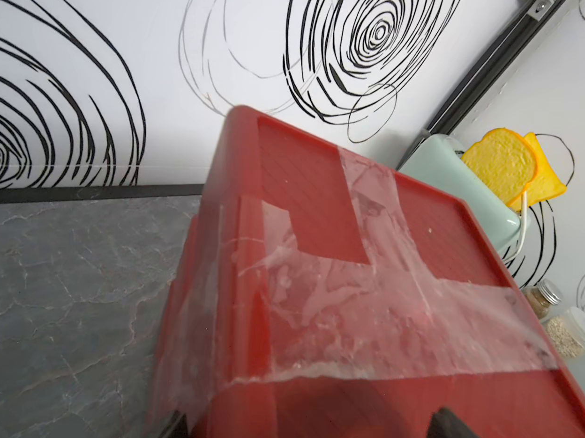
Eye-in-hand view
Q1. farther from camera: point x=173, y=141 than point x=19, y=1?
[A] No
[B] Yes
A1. B

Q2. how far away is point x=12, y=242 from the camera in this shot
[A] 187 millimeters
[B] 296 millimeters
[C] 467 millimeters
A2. B

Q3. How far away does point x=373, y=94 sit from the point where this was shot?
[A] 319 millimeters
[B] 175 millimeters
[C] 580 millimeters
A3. C

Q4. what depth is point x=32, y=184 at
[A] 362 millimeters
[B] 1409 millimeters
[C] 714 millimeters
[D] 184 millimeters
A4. A

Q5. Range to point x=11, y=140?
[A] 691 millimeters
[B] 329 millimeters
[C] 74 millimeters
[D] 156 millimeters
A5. B

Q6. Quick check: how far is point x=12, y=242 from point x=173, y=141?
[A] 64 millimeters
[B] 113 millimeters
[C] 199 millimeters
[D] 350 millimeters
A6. C

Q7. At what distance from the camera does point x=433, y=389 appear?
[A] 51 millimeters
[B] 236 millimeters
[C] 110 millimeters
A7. C

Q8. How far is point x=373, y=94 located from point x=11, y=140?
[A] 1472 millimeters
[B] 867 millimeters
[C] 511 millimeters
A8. C

